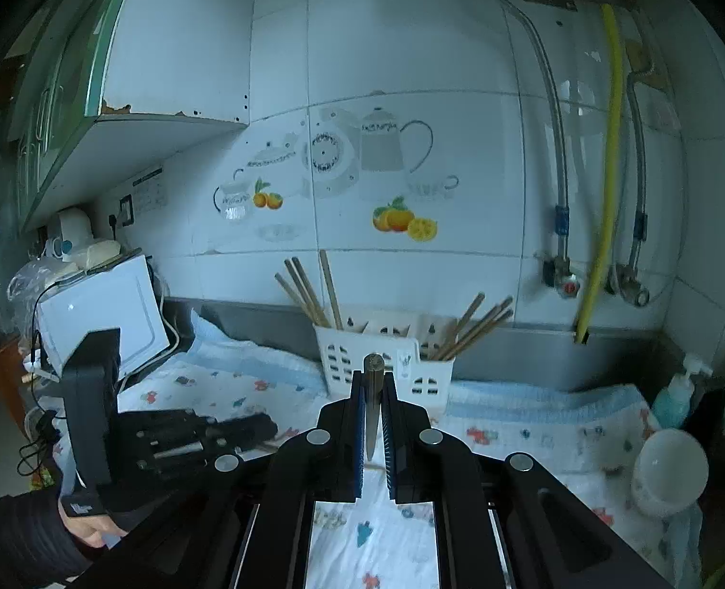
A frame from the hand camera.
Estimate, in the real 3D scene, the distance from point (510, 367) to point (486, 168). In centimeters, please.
Just about 31.6 cm.
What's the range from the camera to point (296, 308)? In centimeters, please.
The camera is 54.4 cm from point (296, 308).
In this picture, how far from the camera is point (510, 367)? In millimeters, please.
About 432 mm.
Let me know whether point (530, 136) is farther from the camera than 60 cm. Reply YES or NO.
NO
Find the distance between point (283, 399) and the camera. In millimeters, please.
Close to 461 mm.
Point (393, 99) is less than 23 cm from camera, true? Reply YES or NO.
NO
